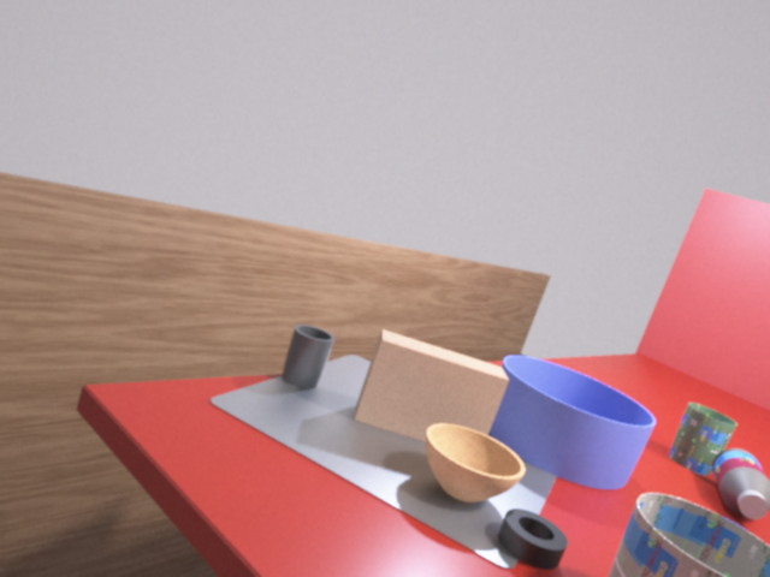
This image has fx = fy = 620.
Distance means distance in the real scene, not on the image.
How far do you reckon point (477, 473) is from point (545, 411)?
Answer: 0.20 m
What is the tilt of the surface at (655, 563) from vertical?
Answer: 2°
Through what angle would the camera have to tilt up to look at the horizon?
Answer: 10°
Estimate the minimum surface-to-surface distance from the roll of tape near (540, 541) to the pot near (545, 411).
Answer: 0.16 m
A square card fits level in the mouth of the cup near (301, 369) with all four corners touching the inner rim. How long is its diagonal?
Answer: 0.04 m
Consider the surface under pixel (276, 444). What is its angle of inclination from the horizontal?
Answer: 5°
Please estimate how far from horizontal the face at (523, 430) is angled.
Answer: 88°
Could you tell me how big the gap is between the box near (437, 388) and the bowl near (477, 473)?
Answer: 0.04 m
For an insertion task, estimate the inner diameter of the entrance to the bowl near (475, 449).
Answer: 0.09 m
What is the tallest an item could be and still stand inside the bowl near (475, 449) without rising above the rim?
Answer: 0.04 m
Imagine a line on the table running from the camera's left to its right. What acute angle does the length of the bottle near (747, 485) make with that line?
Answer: 67°
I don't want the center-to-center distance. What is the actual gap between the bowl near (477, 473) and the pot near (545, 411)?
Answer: 0.10 m
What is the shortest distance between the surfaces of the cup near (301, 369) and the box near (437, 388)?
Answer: 0.05 m
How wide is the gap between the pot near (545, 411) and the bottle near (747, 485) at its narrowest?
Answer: 0.12 m
